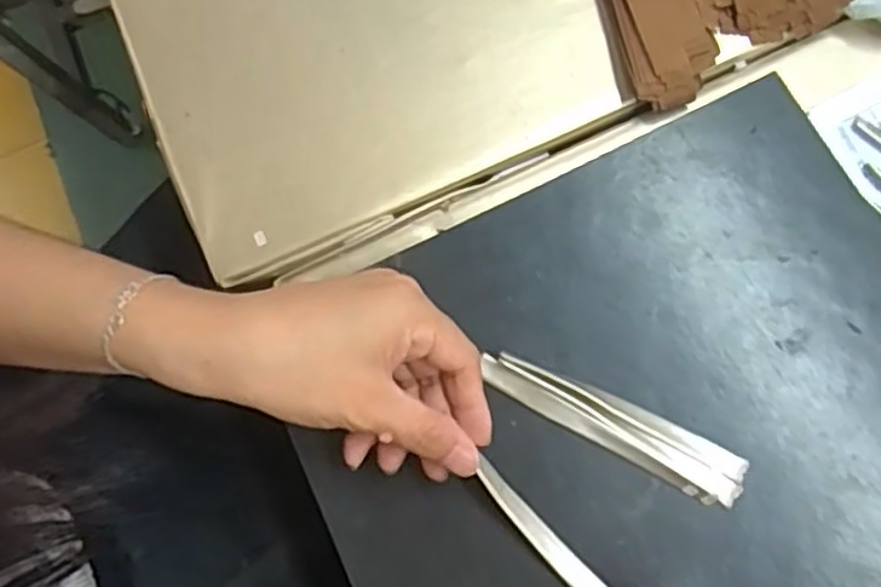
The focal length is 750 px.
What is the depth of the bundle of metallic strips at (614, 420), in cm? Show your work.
Edge pixels: (481, 358), (742, 489)
Physical size ~ 13.6 cm
Size in pixels = sqrt((742 - 481)**2 + (489 - 358)**2) = 292 px
Distance from the camera = focal length * physical size / size in pixels = 750 * 13.6 / 292 = 34.9 cm
